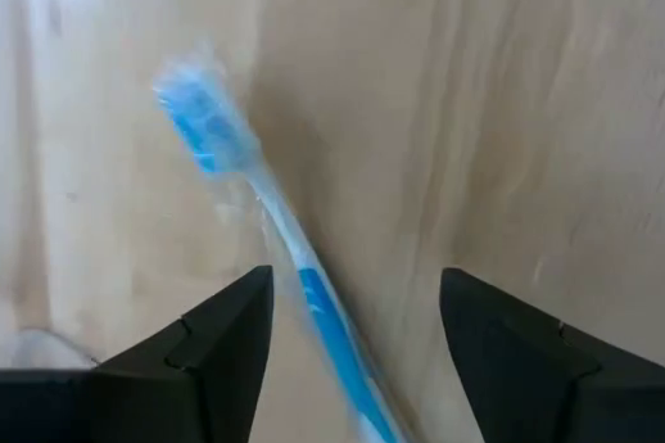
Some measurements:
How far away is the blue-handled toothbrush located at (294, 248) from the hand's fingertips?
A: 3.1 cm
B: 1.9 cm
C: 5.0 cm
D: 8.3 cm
A
